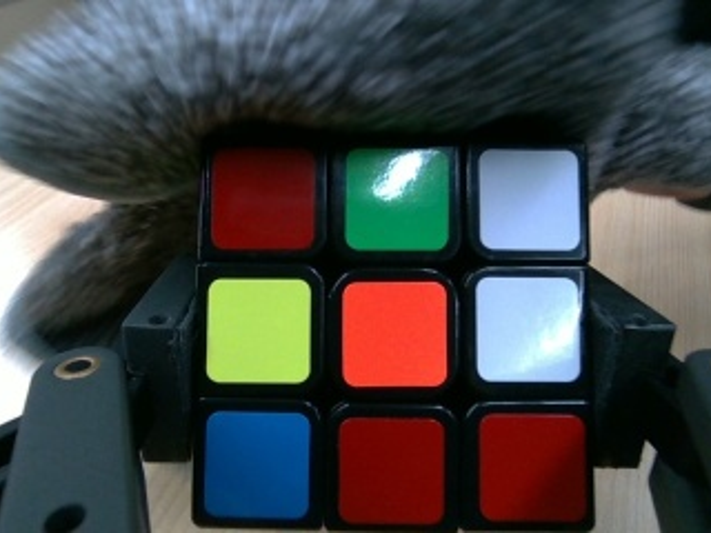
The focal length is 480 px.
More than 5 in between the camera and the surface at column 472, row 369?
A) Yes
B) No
B)
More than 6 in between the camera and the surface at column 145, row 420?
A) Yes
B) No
B)
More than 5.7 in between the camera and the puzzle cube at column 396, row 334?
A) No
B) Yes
A)
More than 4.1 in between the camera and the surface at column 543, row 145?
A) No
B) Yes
A)
